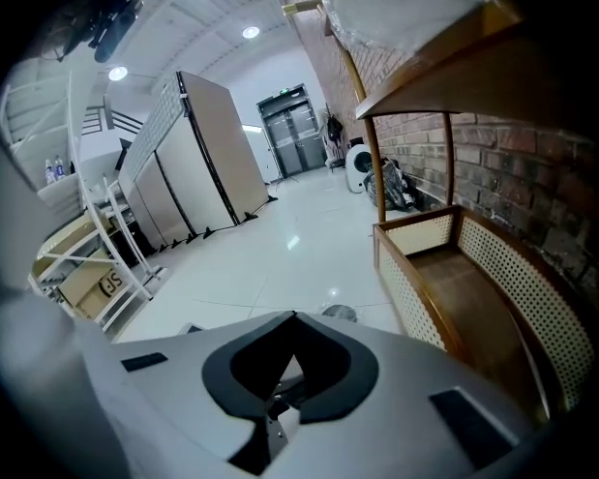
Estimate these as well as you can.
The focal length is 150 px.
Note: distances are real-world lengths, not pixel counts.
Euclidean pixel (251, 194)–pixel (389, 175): 1.49 metres
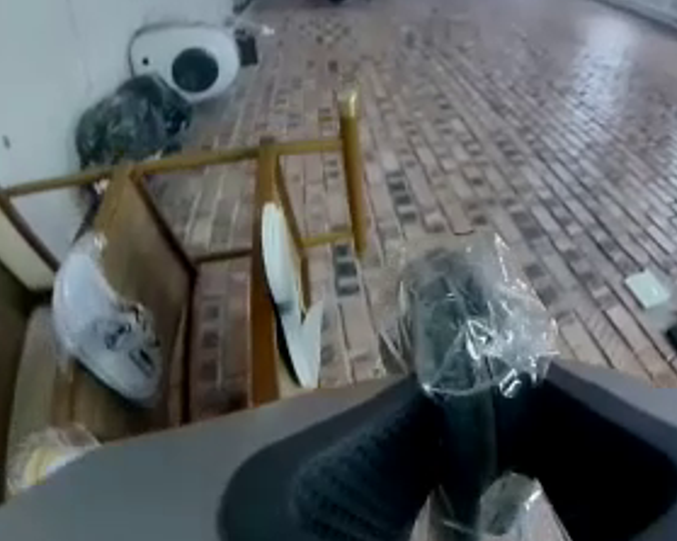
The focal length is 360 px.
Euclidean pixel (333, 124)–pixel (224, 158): 0.85 metres
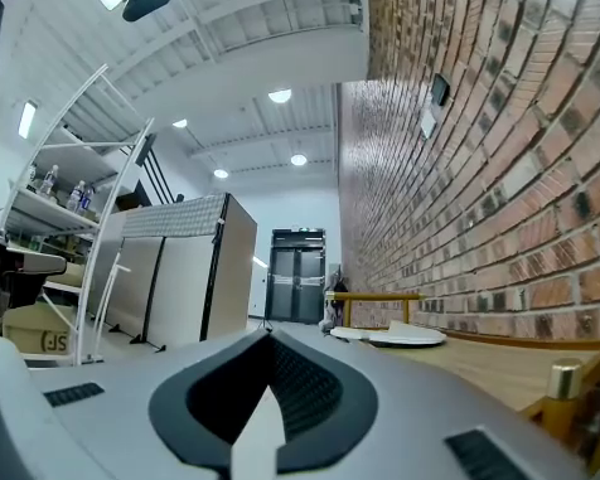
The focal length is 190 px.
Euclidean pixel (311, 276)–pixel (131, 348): 5.26 metres
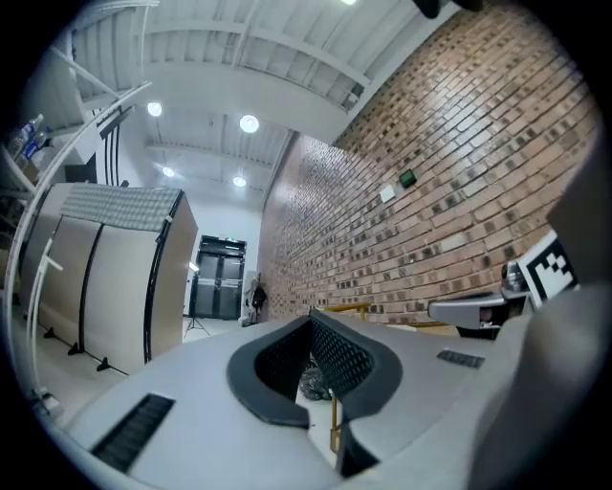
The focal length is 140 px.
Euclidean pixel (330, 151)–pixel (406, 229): 1.37 metres
